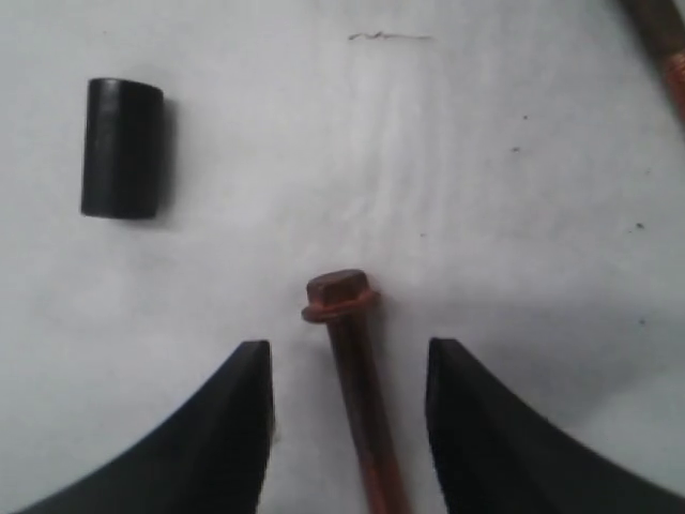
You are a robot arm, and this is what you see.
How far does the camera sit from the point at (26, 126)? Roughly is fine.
15 cm or so.

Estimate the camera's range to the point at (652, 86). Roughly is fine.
The camera is 14 cm from the point at (652, 86).

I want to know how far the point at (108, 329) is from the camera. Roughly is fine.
Approximately 15 cm.

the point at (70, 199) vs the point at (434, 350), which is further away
Looks like the point at (70, 199).

